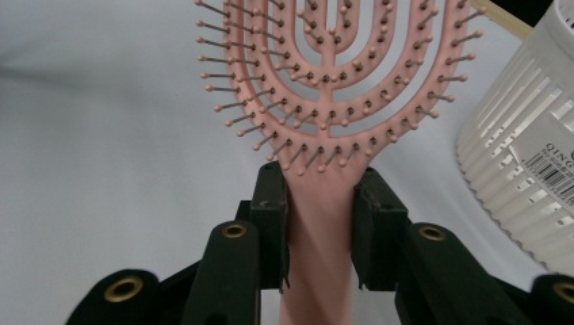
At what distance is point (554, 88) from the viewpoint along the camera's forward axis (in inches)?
5.35

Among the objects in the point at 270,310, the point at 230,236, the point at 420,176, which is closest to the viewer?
the point at 230,236

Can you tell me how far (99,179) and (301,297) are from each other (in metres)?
0.15

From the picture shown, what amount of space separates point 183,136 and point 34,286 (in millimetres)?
112

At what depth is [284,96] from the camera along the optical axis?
75mm

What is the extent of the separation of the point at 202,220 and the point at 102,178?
0.07m

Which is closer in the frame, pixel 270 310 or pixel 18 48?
pixel 270 310

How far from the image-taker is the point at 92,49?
0.811 ft

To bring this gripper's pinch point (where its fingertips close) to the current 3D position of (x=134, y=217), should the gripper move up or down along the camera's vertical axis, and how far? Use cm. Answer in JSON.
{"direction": "down", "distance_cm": 2.3}

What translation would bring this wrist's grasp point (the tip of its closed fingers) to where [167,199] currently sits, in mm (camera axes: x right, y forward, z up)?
(-80, 63, -13)

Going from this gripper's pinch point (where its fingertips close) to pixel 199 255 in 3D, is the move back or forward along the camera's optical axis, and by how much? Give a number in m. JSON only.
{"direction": "forward", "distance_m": 0.046}

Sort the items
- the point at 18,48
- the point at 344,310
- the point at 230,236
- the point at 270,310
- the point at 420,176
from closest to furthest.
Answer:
the point at 230,236, the point at 344,310, the point at 270,310, the point at 420,176, the point at 18,48

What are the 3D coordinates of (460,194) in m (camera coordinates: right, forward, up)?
(0.117, 0.196, -0.021)

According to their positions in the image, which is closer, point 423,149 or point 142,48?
point 423,149

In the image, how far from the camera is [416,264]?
0.206ft

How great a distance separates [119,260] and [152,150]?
7.2 cm

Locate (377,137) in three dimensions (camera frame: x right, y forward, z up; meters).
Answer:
(0.024, 0.077, 0.007)

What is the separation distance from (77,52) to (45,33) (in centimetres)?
4.0

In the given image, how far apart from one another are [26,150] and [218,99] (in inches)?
5.00

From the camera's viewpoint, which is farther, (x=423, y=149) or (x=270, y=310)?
(x=423, y=149)

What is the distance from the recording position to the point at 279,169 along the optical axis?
0.09m

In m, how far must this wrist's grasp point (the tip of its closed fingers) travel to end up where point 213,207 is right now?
0.08

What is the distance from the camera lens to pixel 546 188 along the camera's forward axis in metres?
0.14

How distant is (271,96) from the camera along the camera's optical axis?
0.08 metres

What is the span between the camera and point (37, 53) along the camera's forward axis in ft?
0.78

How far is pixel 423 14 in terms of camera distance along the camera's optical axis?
71 millimetres

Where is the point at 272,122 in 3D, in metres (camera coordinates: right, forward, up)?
(-0.003, 0.077, 0.011)
